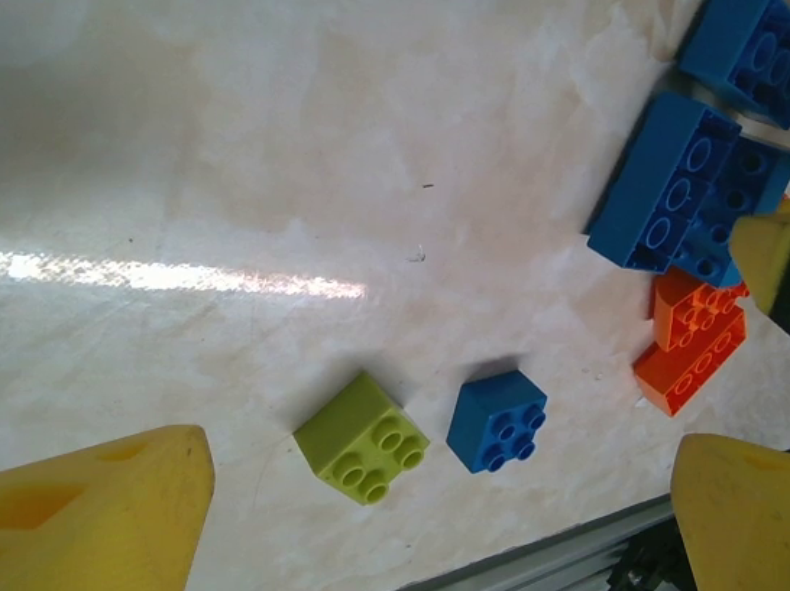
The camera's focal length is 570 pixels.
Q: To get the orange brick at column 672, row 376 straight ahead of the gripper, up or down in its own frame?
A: down
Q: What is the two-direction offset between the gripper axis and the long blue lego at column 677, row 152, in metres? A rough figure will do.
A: 0.08 m right, 0.02 m up
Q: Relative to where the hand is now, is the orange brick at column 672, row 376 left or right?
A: right
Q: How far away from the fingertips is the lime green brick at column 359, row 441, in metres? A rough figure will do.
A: 0.09 m
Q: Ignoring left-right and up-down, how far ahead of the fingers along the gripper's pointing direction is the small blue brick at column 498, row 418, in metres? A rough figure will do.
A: 0.10 m
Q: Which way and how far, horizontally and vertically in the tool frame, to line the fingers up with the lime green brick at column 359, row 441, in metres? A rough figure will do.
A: 0.03 m left, 0.06 m down
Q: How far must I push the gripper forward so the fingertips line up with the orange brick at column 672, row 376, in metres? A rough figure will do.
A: 0.17 m
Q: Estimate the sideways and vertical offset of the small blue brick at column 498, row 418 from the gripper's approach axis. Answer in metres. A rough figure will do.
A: 0.02 m right, 0.08 m down
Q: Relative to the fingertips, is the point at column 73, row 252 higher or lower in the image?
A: higher
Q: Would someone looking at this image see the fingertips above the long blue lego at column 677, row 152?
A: no
